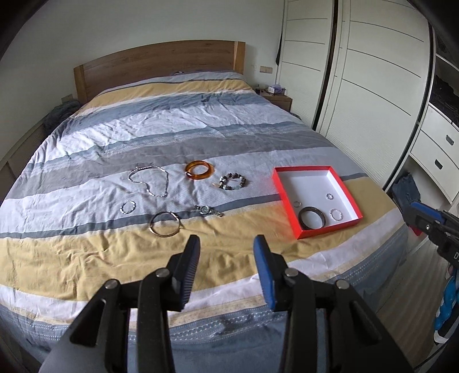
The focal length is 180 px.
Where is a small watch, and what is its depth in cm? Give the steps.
Position in the image: (204, 210)
Opposite edges: (194, 209), (218, 211)
Span in pixels = √((218 − 194)² + (211 − 209)²) = 24 px
Physical span ≈ 5.6 cm
Distance = focal length × physical span ÷ span in pixels = 180 × 5.6 ÷ 24 = 42.0 cm
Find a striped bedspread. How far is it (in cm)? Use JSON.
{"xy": [263, 137], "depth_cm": 66.3}
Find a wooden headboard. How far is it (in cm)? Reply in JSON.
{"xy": [142, 62], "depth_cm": 123.9}
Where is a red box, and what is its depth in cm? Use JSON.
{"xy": [303, 184], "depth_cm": 48.1}
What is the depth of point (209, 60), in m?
1.451
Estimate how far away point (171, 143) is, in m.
0.610
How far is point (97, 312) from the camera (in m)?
0.047
